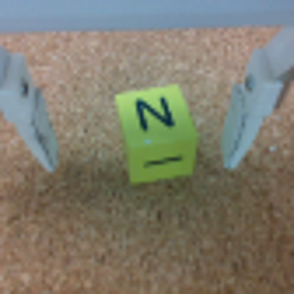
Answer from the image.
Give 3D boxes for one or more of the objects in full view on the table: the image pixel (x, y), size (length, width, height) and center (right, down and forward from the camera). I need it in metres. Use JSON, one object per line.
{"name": "yellow-green letter cube", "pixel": [159, 131], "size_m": [0.046, 0.036, 0.035], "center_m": [0.009, -0.007, 0.195]}

